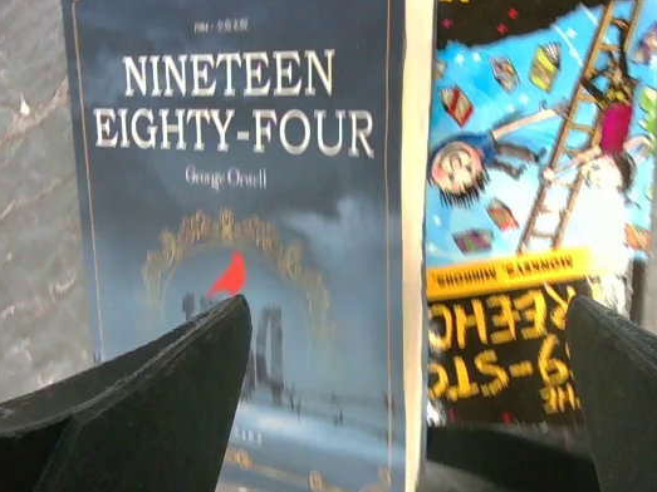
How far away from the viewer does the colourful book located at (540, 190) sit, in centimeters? Approx. 18.7 cm.
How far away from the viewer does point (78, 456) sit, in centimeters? Approx. 7.8 cm.
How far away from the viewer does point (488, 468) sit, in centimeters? Approx. 23.1 cm.
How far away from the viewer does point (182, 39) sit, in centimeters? Approx. 20.0 cm.
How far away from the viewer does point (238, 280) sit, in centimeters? Approx. 20.8 cm.
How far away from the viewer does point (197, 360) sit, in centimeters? Approx. 11.6 cm.
